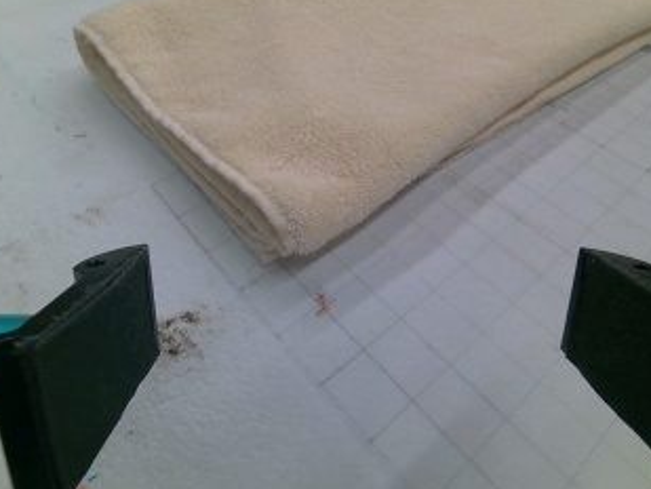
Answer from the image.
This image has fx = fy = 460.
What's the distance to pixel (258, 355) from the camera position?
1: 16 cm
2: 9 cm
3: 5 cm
1
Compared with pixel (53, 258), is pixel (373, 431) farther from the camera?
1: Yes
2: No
2
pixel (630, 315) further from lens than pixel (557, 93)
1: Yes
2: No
2
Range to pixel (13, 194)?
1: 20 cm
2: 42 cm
1
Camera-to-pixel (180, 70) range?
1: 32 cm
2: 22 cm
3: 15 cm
2
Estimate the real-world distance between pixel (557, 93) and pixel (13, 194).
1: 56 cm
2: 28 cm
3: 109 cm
2
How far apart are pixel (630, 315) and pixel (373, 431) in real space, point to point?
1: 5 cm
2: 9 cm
2
